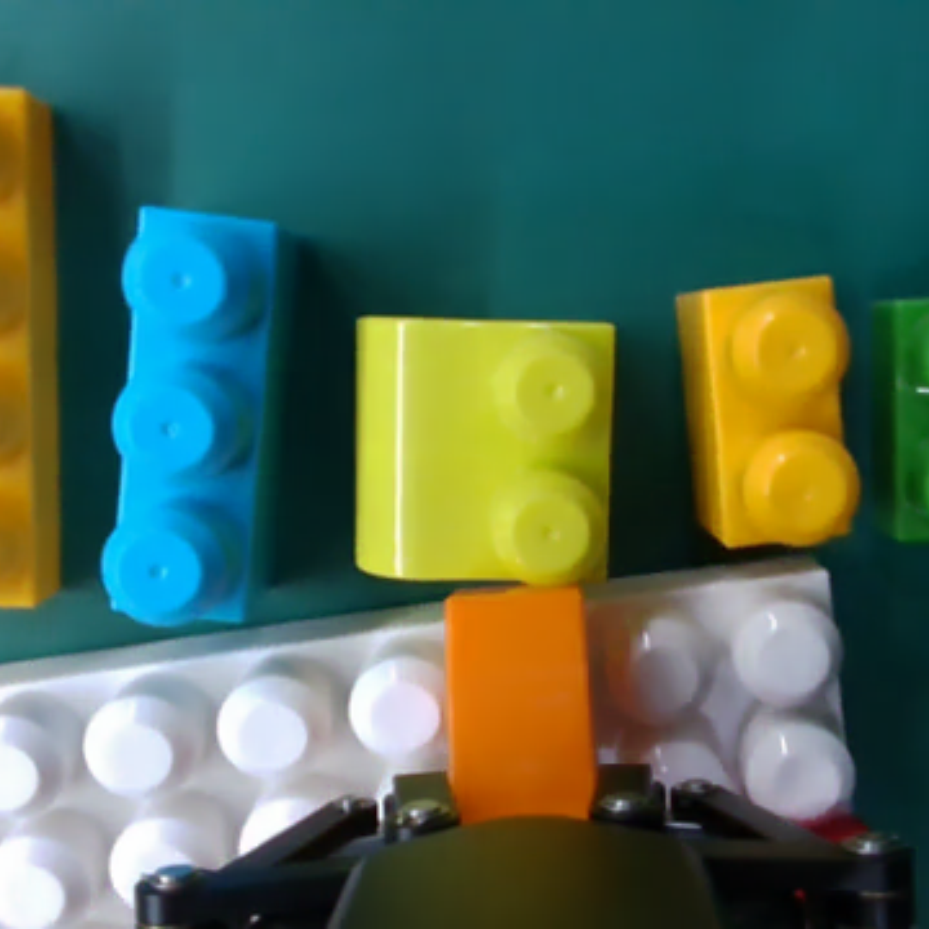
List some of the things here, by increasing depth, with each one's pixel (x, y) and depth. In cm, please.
1. blue toy brick: [194, 411], 25.9 cm
2. yellow toy brick: [765, 365], 26.5 cm
3. yellow toy brick: [483, 450], 27.7 cm

